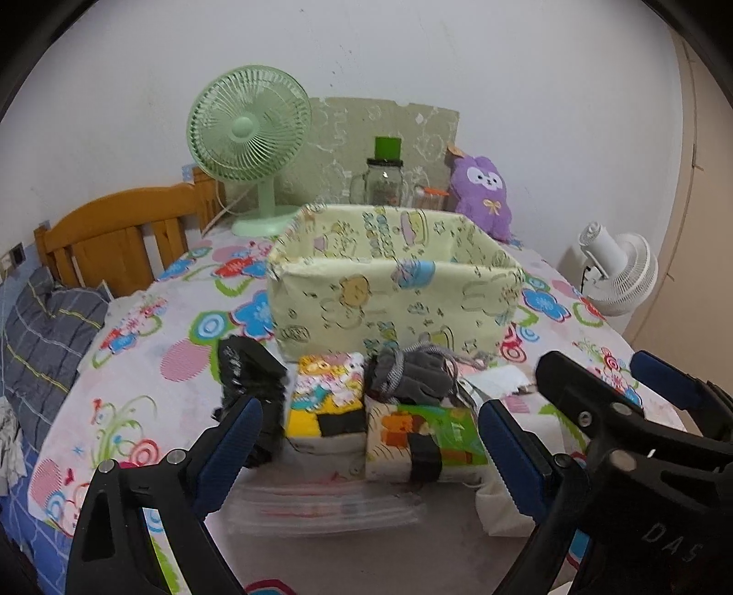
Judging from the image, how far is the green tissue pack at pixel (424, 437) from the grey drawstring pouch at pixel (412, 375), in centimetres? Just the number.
5.1
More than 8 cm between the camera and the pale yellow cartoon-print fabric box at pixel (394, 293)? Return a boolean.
true
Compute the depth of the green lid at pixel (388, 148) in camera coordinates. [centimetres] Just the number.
45.4
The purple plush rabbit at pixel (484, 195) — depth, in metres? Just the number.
0.521
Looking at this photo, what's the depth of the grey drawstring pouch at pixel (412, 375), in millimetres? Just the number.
195
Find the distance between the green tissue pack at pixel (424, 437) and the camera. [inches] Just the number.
6.0
